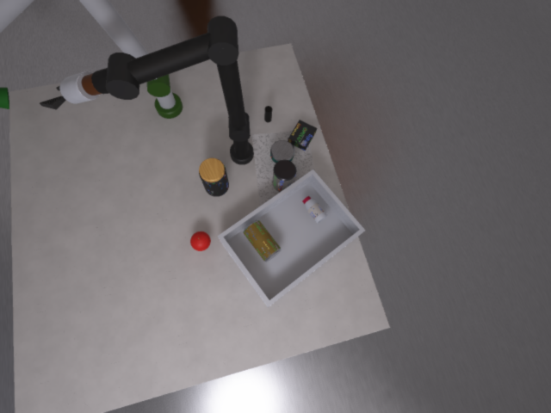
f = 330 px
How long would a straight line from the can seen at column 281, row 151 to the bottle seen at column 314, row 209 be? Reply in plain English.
~9.5 inches
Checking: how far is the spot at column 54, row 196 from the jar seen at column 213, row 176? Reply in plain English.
It's about 22.1 inches.
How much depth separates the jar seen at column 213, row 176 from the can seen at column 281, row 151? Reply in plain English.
Roughly 6.1 inches farther from the camera.
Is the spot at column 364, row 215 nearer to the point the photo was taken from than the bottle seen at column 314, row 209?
no
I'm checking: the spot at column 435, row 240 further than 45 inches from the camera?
yes
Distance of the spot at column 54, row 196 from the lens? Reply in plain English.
I'd estimate 43.1 inches.
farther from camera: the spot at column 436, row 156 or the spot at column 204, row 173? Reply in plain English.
It would be the spot at column 436, row 156.
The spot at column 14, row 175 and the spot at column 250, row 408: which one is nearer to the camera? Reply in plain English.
The spot at column 14, row 175 sits closer.
